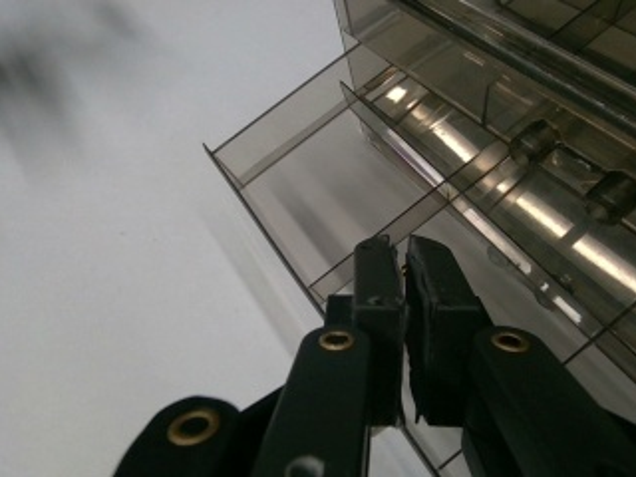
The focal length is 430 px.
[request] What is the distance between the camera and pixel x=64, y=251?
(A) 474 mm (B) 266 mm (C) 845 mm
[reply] (B) 266 mm
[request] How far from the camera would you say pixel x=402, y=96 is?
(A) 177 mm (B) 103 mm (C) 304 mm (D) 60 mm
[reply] (A) 177 mm
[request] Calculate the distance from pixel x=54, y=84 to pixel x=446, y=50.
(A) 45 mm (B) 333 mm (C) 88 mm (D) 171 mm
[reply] (B) 333 mm
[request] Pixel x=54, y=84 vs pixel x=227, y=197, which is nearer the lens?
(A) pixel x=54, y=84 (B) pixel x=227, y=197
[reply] (B) pixel x=227, y=197
